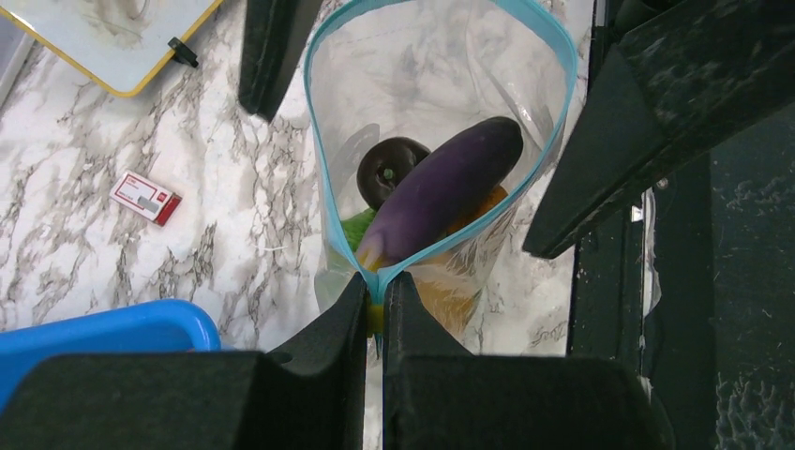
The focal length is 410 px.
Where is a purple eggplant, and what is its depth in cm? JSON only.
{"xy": [448, 185], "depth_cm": 22.3}
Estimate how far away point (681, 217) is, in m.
0.396
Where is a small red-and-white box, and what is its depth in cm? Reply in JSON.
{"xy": [136, 192], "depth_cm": 44.2}
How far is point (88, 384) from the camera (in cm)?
3.2
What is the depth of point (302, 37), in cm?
10.0
